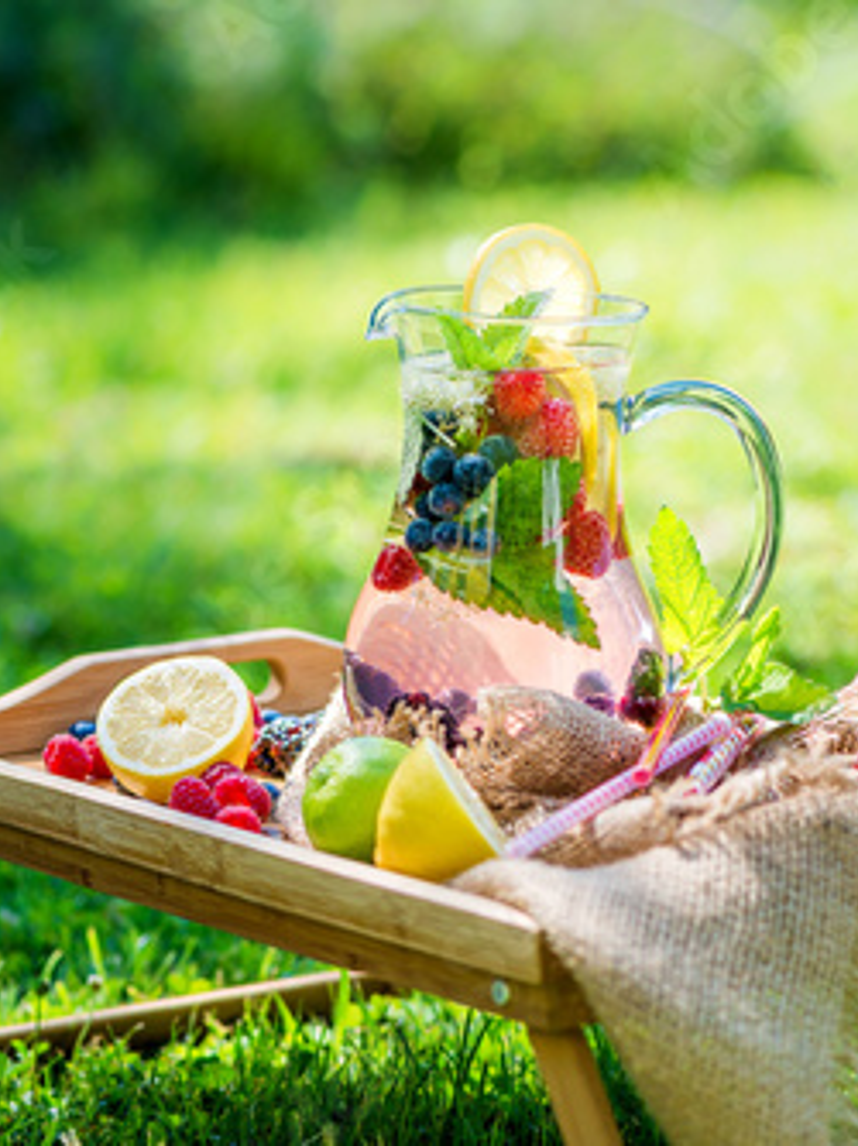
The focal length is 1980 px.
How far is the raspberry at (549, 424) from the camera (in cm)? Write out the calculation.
Edges: (518, 441), (580, 441)
Physical span ≈ 6.7 cm
Span in pixels = 580 - 518 = 62 px
Depth = focal length · physical span / span in pixels = 1980 · 6.7 / 62 = 214.0 cm
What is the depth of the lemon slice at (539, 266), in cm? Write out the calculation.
Edges: (463, 285), (598, 285)
Physical span ≈ 15.5 cm
Span in pixels = 598 - 463 = 135 px
Depth = focal length · physical span / span in pixels = 1980 · 15.5 / 135 = 227.3 cm
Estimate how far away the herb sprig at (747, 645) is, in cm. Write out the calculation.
Edges: (648, 534), (827, 699)
Physical span ≈ 27.0 cm
Span in pixels = √((827 - 648)² + (699 - 534)²) = 243 px
Depth = focal length · physical span / span in pixels = 1980 · 27.0 / 243 = 220.0 cm
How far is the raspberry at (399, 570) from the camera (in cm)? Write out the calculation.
Edges: (369, 574), (423, 574)
Physical span ≈ 6.0 cm
Span in pixels = 423 - 369 = 54 px
Depth = focal length · physical span / span in pixels = 1980 · 6.0 / 54 = 220.0 cm
